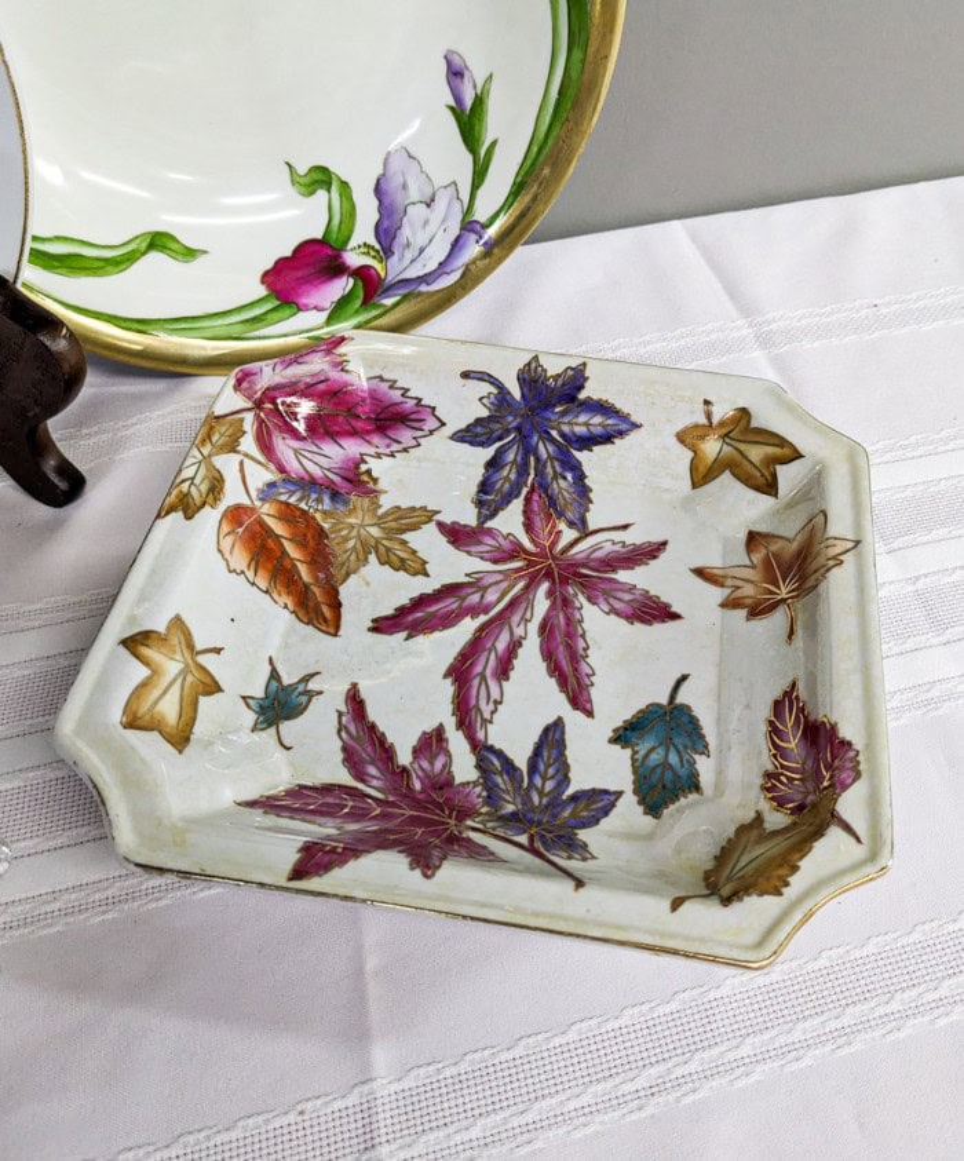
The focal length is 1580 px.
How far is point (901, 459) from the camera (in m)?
0.583
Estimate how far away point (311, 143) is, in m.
0.572
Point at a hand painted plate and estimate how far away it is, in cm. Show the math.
Location: (504, 649)
Edge pixels: (112, 614), (876, 676)
Size in pixels = √((876 − 112)² + (676 − 614)²) = 767 px
Real size ≈ 23.5 cm
Depth = focal length × real size / size in pixels = 1580 × 23.5 / 767 = 48.4 cm
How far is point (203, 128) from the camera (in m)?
0.559
